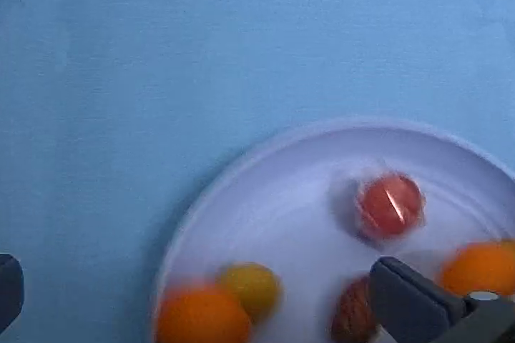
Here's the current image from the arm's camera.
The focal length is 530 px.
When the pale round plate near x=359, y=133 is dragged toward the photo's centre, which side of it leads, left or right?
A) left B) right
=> A) left
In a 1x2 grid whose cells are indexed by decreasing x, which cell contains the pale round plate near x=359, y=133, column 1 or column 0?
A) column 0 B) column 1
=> A) column 0
